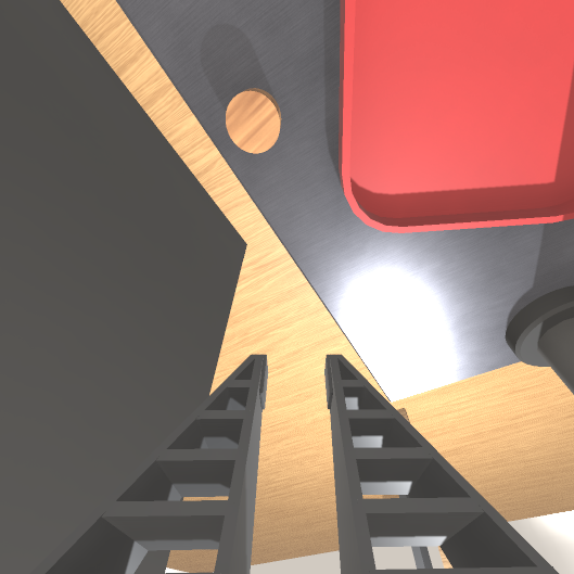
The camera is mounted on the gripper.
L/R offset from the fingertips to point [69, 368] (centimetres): left 28.8
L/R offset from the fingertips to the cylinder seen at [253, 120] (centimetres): left 2.2
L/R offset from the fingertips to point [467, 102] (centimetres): right 9.8
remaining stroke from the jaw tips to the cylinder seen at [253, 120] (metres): 0.117
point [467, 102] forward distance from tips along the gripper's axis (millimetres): 136
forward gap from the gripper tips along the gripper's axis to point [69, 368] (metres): 0.172
